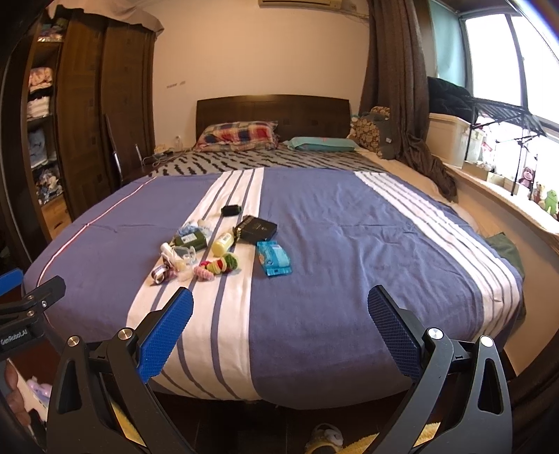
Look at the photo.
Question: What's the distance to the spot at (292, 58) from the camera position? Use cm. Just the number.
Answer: 157.8

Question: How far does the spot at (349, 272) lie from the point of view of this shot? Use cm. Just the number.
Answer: 35.0

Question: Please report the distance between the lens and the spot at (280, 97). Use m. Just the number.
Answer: 1.732

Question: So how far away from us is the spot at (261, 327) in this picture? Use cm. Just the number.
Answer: 26.7

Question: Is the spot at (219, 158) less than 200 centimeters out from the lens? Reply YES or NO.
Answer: YES

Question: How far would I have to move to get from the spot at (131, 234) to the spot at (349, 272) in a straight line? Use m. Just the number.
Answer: 0.531

